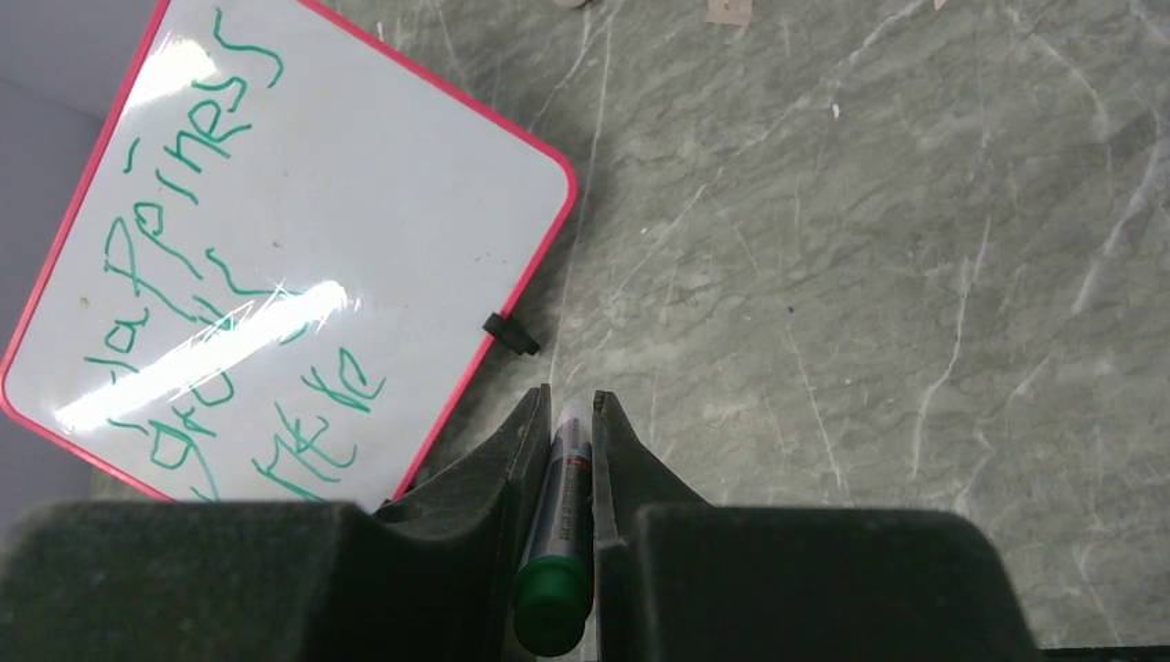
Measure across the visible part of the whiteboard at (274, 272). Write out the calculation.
Actual span: about 28.1 cm
Endpoints: (86, 165), (468, 384)
Apparent span = sqrt((468 - 86)^2 + (384 - 165)^2) = 440 px
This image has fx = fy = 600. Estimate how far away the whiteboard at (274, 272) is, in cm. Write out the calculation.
Distance from the camera = focal length * actual span / apparent span = 600 * 28.1 / 440 = 38.3 cm
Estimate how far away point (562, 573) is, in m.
0.08
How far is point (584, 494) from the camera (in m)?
0.10
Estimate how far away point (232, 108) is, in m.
0.37
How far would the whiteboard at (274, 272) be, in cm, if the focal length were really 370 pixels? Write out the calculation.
Distance from the camera = focal length * actual span / apparent span = 370 * 28.1 / 440 = 23.6 cm
